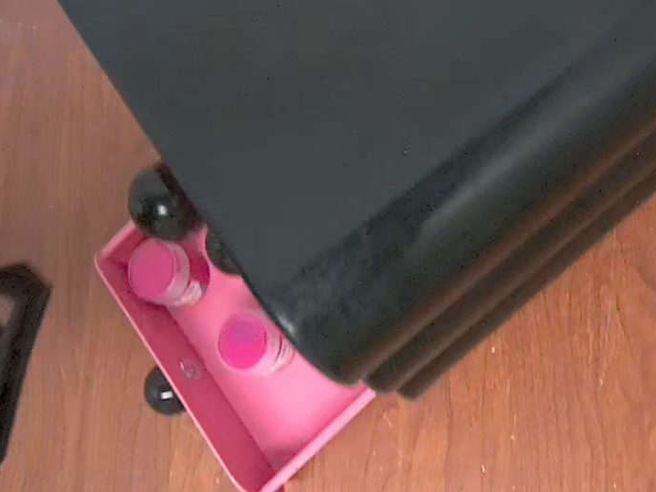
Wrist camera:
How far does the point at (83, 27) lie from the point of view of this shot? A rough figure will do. 26 cm
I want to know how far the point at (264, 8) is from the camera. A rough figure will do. 24 cm
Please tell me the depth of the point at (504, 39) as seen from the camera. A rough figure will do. 21 cm
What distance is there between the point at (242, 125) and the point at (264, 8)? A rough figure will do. 4 cm
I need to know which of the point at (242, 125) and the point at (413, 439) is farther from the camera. the point at (413, 439)
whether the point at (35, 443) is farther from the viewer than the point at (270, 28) yes
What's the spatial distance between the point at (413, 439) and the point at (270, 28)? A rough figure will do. 22 cm
